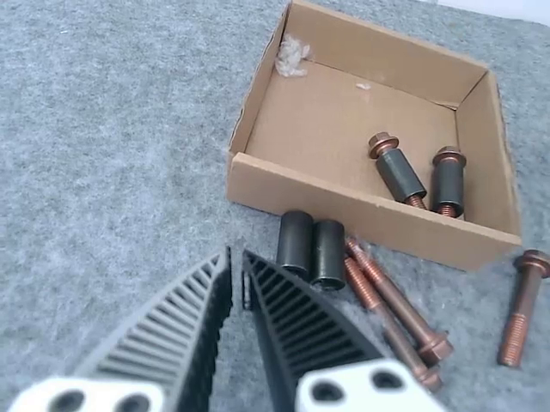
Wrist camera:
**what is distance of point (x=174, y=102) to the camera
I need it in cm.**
Its depth is about 25.9 cm.

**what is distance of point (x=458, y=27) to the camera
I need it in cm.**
Its depth is about 38.8 cm.

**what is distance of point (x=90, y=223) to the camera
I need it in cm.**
Its depth is about 20.1 cm.

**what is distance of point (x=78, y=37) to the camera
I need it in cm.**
Its depth is about 27.6 cm.

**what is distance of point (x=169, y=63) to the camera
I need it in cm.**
Its depth is about 27.9 cm.

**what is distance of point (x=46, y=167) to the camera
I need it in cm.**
Its depth is about 21.4 cm.

